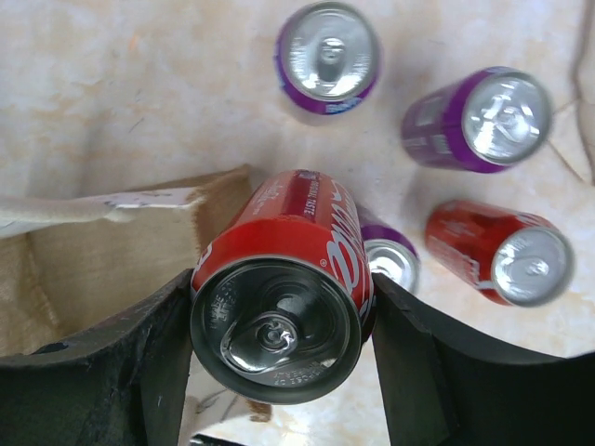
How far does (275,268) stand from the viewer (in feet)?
0.35

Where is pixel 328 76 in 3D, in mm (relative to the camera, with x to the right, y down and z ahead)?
(18, -85, 208)

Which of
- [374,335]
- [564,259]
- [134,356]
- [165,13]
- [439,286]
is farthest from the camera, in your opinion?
[439,286]

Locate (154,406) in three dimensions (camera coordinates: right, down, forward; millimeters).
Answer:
(-35, 44, 89)

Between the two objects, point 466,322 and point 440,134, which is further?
point 466,322

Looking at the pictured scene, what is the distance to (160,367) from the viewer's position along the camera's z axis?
3.64 inches

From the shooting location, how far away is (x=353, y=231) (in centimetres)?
14.0

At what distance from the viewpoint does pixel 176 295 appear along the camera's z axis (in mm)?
111

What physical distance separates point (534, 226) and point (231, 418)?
0.705 feet

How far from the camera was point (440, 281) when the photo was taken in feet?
1.16

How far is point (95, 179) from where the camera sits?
1.074ft

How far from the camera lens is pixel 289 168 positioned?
0.33m

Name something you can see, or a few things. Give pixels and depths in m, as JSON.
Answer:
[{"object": "partly hidden purple can", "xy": [390, 263], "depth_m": 0.229}, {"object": "red beverage can", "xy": [284, 308], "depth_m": 0.112}]

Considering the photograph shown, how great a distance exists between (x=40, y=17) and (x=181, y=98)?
13.1cm

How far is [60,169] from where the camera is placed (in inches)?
12.79

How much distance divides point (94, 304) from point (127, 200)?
0.20 metres

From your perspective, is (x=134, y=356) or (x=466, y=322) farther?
(x=466, y=322)

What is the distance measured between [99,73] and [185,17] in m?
0.09
